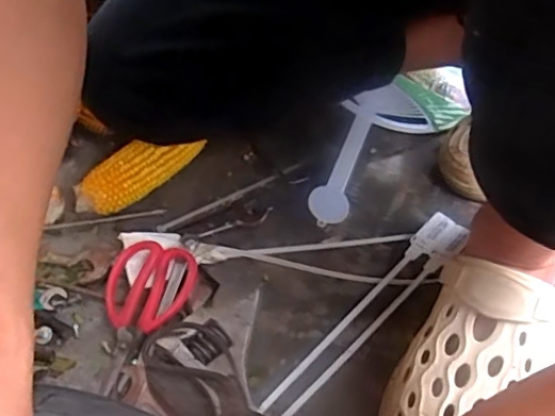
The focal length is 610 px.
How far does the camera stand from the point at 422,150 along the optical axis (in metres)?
0.690

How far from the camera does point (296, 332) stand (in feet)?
1.770

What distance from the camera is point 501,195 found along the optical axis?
348mm

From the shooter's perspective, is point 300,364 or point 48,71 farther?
point 300,364

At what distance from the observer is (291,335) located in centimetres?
53.8

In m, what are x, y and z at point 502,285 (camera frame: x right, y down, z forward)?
(0.165, 0.057, 0.436)

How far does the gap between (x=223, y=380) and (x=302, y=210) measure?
213mm

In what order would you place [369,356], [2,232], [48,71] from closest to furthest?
[2,232] < [48,71] < [369,356]

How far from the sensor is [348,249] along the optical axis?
0.599 metres

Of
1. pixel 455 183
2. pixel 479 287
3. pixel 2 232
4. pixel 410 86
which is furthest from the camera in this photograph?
pixel 410 86

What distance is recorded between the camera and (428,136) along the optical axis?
0.695m

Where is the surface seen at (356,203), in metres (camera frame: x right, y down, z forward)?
(0.083, -0.004, 0.637)

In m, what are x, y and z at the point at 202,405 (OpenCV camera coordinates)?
(-0.061, 0.163, 0.501)

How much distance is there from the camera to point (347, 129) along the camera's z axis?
2.221 ft

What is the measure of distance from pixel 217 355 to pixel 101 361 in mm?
114

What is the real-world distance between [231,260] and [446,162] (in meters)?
0.246

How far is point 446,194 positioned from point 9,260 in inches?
18.36

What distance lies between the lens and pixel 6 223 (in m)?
0.290

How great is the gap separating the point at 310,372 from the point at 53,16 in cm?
33.4

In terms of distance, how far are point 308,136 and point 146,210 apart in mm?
194

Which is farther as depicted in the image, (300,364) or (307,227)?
(307,227)

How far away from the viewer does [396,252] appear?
0.583 metres

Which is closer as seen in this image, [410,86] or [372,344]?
[372,344]
